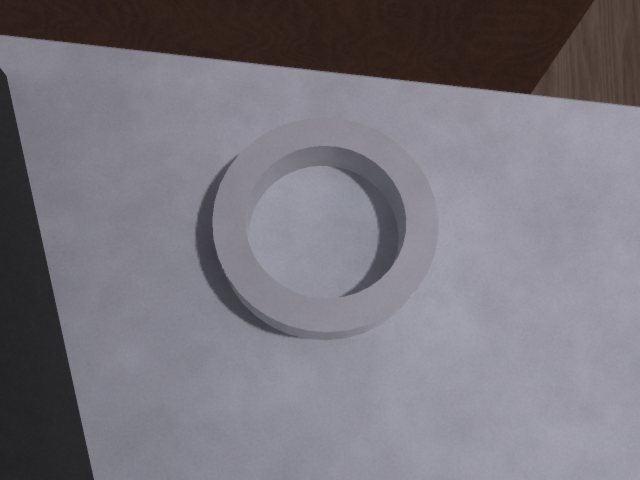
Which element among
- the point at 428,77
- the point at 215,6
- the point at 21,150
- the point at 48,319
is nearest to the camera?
the point at 48,319

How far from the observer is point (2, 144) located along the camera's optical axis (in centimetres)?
30.9

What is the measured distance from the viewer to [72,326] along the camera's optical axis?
12.37 inches

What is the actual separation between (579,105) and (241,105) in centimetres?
18.5

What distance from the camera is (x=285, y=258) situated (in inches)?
12.93

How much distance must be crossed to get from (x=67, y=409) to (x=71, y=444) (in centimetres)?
1.6

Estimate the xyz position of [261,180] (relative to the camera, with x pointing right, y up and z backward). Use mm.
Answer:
(-28, 29, -320)

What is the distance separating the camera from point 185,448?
0.300 m

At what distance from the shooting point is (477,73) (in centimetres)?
72.2

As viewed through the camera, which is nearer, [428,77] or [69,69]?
[69,69]

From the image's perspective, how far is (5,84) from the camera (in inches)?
13.59

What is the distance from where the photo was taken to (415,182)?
317mm

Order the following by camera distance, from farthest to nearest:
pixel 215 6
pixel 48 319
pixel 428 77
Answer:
pixel 428 77
pixel 215 6
pixel 48 319

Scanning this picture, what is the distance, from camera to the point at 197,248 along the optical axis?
328 millimetres

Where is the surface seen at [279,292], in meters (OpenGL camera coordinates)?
(-0.018, -0.024, -0.299)

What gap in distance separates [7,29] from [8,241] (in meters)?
0.561

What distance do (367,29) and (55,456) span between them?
20.88 inches

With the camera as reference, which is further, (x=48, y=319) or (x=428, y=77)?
(x=428, y=77)

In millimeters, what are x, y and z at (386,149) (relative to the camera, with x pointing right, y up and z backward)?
(33, 44, -322)

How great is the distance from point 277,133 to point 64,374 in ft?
0.491

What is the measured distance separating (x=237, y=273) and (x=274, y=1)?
421 millimetres

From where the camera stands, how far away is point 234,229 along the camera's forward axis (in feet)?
1.006

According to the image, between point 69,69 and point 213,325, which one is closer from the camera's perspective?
point 213,325
